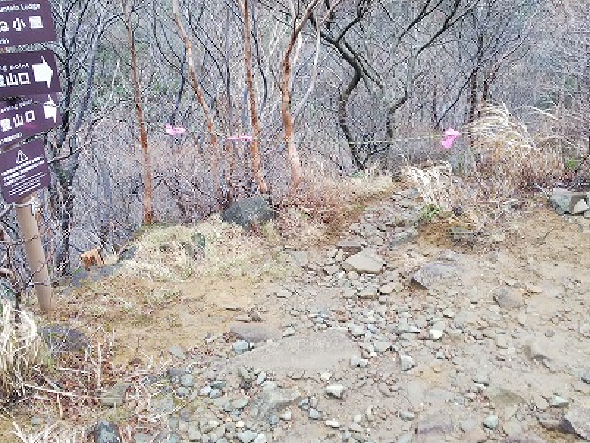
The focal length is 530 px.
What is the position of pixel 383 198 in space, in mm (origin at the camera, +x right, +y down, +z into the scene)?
(941, -249, 5598)

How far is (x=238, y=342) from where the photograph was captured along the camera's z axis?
3661 mm

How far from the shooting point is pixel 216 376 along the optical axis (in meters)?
3.34

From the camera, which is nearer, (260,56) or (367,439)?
(367,439)

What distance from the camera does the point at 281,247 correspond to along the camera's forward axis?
16.1ft

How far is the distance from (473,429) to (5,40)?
334cm

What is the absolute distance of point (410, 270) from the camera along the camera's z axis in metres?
4.30

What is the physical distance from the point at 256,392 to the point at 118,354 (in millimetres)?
1007

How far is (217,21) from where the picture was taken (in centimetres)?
970

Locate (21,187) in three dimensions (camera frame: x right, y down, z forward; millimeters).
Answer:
(-1720, -225, 3393)

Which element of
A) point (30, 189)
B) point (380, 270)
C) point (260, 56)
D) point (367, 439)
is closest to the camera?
point (367, 439)

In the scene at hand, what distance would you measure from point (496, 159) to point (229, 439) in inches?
158

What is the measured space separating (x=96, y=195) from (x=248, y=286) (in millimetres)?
6181

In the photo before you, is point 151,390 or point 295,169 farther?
point 295,169

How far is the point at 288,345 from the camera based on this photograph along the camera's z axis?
3607mm

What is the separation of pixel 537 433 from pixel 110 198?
27.1 feet

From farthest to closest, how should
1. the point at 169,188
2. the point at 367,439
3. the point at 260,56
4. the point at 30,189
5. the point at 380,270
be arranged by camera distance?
the point at 260,56, the point at 169,188, the point at 380,270, the point at 30,189, the point at 367,439

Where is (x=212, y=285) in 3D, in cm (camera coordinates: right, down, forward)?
(-67, 51, 440)

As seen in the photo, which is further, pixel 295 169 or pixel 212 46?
pixel 212 46

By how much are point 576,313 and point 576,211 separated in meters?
1.34

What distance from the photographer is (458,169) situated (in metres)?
5.94

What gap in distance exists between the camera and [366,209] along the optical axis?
213 inches

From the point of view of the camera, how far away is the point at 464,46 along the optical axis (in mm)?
10199
